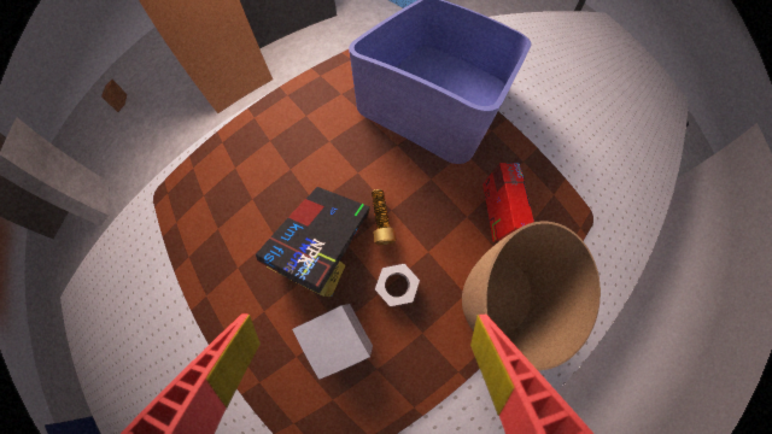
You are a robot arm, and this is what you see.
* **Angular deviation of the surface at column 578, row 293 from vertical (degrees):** 4
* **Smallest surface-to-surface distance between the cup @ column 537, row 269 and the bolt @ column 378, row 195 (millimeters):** 69
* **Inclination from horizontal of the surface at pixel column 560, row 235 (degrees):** 88
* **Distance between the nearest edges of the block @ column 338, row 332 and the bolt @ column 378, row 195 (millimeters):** 57
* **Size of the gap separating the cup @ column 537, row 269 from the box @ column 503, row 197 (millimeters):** 8
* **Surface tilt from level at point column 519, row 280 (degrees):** 1
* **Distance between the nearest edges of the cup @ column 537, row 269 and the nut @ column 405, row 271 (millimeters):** 37
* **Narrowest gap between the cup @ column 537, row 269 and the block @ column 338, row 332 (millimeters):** 75
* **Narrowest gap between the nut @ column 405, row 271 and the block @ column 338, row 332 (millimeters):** 26
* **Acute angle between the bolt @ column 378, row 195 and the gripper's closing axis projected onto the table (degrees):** 82
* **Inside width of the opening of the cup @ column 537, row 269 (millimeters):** 94
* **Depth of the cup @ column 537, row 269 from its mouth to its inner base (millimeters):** 82
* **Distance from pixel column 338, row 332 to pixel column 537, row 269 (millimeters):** 177
